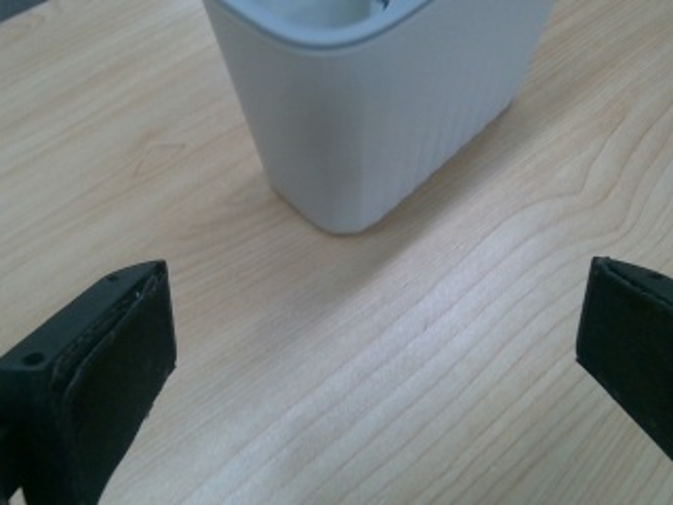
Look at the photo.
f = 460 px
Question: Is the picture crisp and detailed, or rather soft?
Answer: The picture is rather soft and a little grainy.

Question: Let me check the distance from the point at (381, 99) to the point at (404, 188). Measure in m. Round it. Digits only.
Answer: 0.07

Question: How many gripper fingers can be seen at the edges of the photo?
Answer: Two gripper fingers can be seen.

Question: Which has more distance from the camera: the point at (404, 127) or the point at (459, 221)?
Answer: point at (459, 221)

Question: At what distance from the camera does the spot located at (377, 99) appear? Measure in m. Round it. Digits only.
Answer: 0.15

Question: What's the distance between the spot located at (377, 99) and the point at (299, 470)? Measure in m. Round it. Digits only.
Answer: 0.14

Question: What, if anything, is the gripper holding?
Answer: The gripper isn't holding anything.

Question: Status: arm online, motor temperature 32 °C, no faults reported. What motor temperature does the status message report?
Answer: 32 °C

